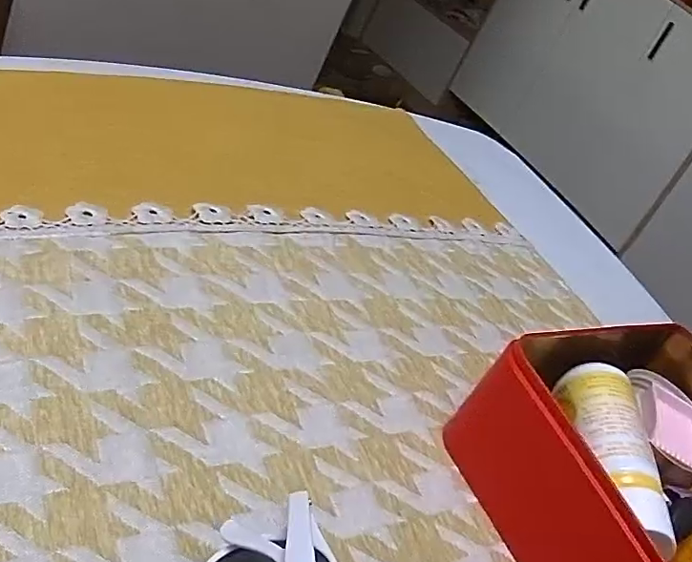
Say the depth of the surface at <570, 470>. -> Roughly 0.268 meters from the viewpoint.
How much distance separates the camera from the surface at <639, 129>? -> I'd say 2.105 meters.
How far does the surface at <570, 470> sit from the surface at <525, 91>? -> About 2.396 meters, straight-line.
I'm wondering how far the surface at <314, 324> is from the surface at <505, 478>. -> 0.120 meters or so.
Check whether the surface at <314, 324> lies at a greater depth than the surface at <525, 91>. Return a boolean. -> False
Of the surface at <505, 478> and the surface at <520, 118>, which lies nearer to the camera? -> The surface at <505, 478> is closest.
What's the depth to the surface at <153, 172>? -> Around 0.401 meters.
